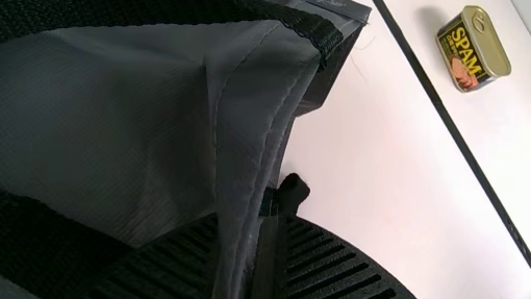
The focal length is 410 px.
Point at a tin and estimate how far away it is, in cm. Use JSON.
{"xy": [474, 48], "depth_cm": 45.9}
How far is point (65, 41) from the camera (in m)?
0.23
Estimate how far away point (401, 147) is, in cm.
41.7
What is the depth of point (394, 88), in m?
0.43
